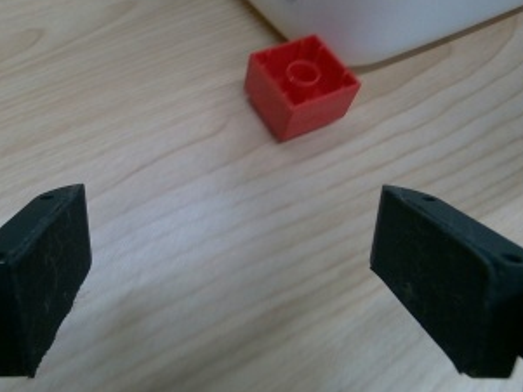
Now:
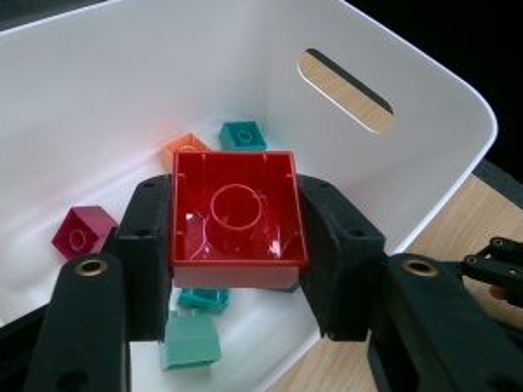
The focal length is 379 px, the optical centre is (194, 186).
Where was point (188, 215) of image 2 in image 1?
moved
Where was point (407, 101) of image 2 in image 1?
out of view
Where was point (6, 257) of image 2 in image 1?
out of view
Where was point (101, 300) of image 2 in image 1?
on the gripper
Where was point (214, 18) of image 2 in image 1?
out of view
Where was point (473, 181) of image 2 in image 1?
out of view
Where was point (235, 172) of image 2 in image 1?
moved
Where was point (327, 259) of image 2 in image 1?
on the gripper
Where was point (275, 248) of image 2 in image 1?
moved
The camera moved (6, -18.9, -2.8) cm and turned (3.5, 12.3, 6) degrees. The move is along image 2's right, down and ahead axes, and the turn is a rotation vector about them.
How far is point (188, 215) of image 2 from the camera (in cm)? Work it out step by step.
Same point in image 1: it moved, so can't triangulate
Depth ≈ 10.8 cm
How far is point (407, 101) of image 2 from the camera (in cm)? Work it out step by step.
Same point in image 1: out of view, so can't triangulate
Depth ≈ 23.5 cm
